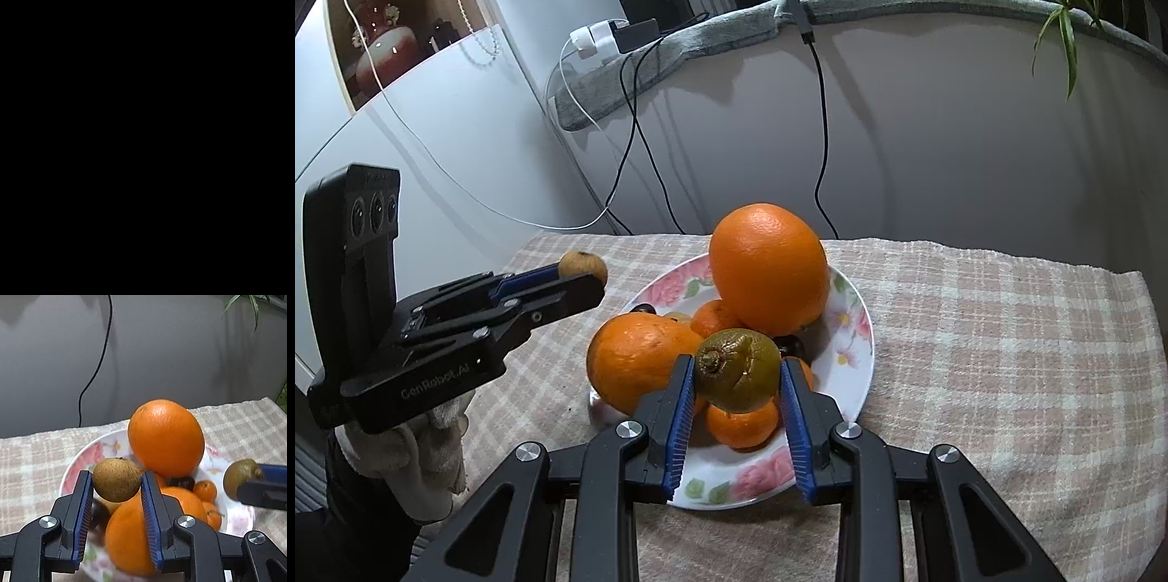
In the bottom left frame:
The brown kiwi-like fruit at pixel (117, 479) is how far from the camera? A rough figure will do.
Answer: The z-distance from the camera to the brown kiwi-like fruit at pixel (117, 479) is 11 cm.
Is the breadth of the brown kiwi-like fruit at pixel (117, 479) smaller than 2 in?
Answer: yes
